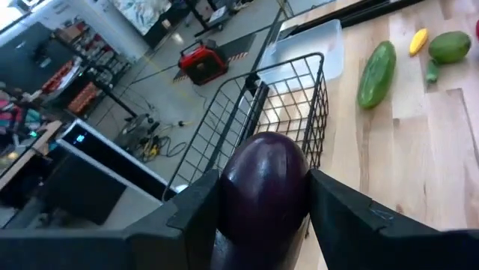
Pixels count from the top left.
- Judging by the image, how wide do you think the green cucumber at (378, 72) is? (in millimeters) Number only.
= 50
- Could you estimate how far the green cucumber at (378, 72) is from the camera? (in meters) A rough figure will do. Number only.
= 0.42
